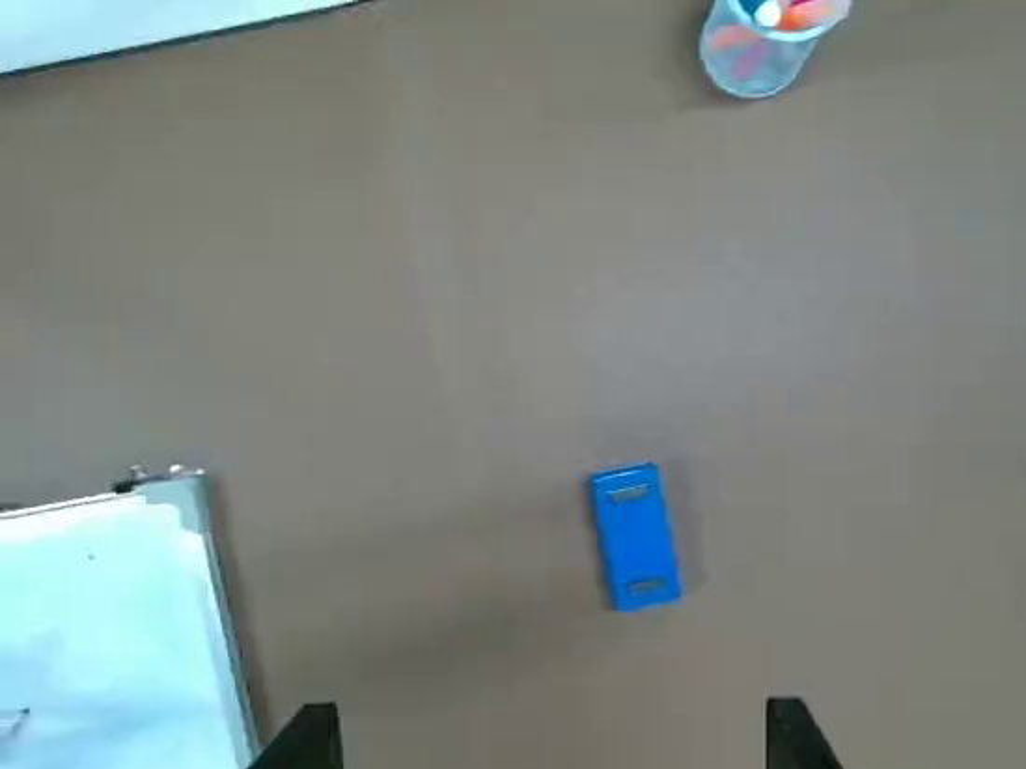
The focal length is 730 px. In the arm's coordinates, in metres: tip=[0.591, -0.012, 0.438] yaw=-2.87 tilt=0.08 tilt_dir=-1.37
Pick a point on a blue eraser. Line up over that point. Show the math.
Blue eraser: at (627, 495)
Where the gripper would land: (588, 498)
Error right in the image ≈ 0.030 m
Error up in the image ≈ 0.005 m
Image right, in the arm's axes = (cos(yaw), sin(yaw)) = (cos(-2.87), sin(-2.87)) = (-0.963, -0.268)
Image up, in the arm's axes = (-sin(yaw), cos(yaw)) = (0.268, -0.963)
Move = error right × image right + error up × image up = 0.030 × (-0.963, -0.268) + 0.005 × (0.268, -0.963) = (-0.028, -0.013) m
Target = tip + move = (0.591, -0.012) + (-0.028, -0.013) = (0.563, -0.025) m
Length of the move = √((-0.028)² + (-0.013)²) = 0.031 m
Lined up already (within 0.02 m)? 0.031 ≥ 0.02, so no
